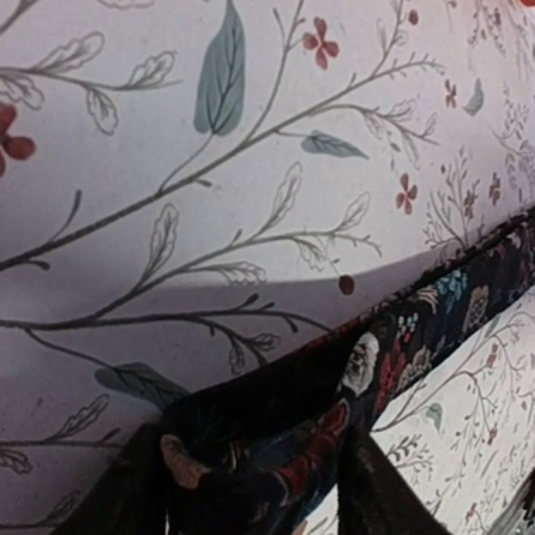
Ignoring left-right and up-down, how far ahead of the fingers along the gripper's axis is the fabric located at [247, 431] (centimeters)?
0.8 cm
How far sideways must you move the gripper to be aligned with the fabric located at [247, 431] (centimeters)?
0.1 cm to the left
